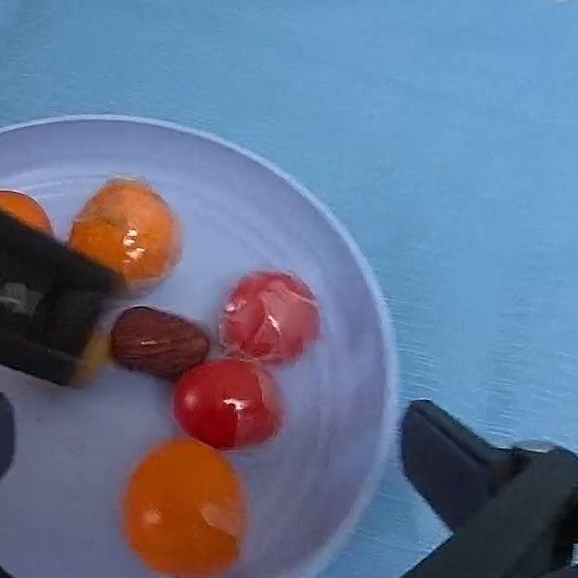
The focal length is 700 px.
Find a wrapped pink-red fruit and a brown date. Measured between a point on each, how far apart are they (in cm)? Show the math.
Wrapped pink-red fruit: at (271, 315), depth ≈ 21.9 cm
Brown date: at (161, 341), depth ≈ 21.8 cm
Difference across the image ≈ 3.6 cm
Depth difference = 21.9 - 21.8 = 0.1 cm
Total distance = √(difference across the image² + depth difference²) = √(3.6² + 0.1²) = 3.6 cm
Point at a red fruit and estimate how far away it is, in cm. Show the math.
Position in the image: (227, 404)
Edge pixels: (173, 416), (278, 392)
Apparent size = √((278 - 173)² + (416 - 392)²) = 108 px
Physical size ≈ 3.2 cm
Depth = focal length · physical size / apparent size = 700 · 3.2 / 108 = 20.7 cm
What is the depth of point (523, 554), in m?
0.066
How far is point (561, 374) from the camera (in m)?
0.232
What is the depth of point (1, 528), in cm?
19.4
